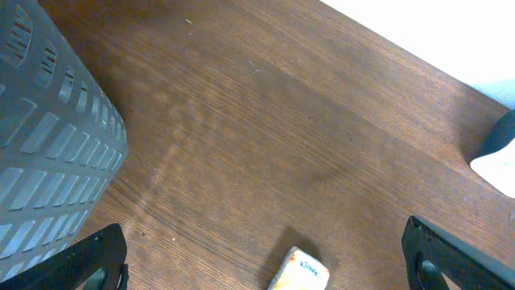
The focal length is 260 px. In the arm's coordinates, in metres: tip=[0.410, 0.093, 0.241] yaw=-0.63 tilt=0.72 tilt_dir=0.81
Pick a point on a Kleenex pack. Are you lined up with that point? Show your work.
Kleenex pack: pixel (299, 270)
Where the gripper would land if it went straight down: (234, 219)
Gap right in the picture ≈ 0.077 m
Gap up in the picture ≈ -0.056 m
Picture right, in the arm's axes = (cos(yaw), sin(yaw)) = (cos(-0.63), sin(-0.63)) = (0.808, -0.589)
Picture up, in the arm's axes = (-sin(yaw), cos(yaw)) = (0.589, 0.808)
Move = gap right × picture right + gap up × picture up = 0.077 × (0.808, -0.589) + (-0.056) × (0.589, 0.808) = (0.029, -0.091) m
Target = tip + move = (0.410, 0.093) + (0.029, -0.091) = (0.439, 0.002) m
Length of the move = √(0.029² + (-0.091)²) = 0.096 m
Lined up (within 0.02 m)? 0.096 ≥ 0.02, so no
